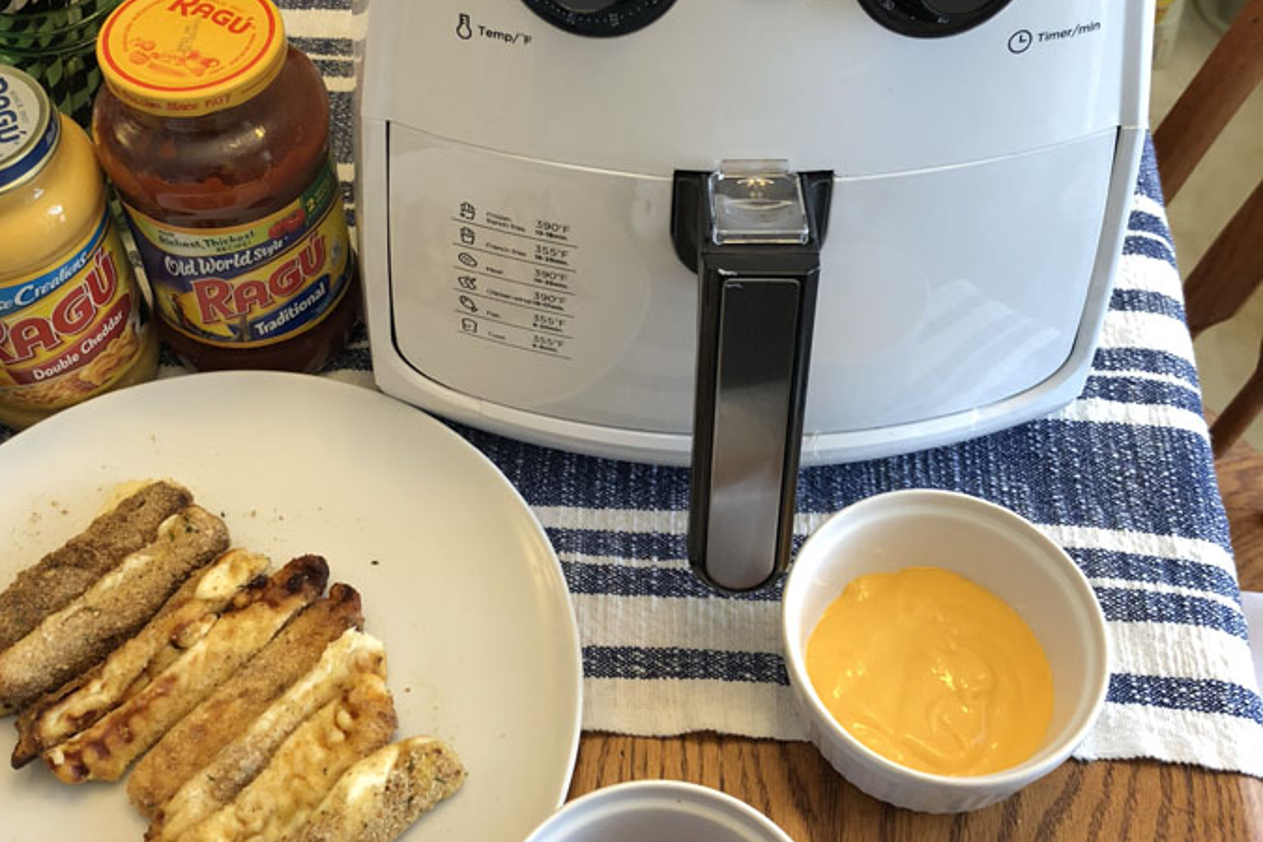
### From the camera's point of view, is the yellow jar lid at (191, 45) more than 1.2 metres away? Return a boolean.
false

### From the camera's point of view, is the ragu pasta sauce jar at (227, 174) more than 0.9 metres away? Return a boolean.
false

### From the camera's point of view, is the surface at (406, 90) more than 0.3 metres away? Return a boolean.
true

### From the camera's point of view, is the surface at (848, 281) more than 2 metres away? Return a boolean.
false

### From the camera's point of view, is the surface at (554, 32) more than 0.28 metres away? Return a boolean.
true

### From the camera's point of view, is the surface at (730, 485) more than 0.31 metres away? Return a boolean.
true

